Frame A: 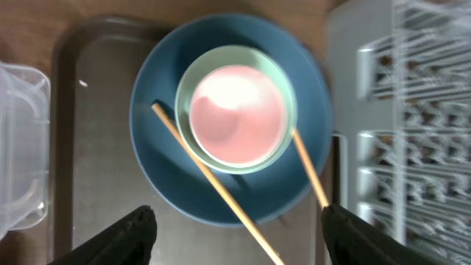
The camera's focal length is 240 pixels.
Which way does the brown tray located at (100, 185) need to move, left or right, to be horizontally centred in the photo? right
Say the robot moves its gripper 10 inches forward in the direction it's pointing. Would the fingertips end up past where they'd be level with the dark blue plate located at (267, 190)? yes
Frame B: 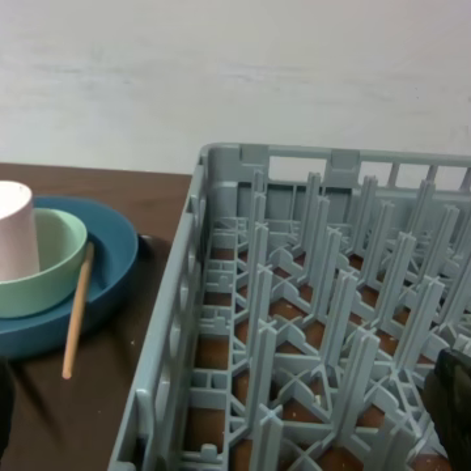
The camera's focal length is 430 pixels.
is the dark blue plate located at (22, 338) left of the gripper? yes
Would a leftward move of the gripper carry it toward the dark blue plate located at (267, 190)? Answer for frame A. no
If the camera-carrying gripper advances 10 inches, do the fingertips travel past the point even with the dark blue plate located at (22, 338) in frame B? yes
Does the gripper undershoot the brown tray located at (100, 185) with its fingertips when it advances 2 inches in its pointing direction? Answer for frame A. yes
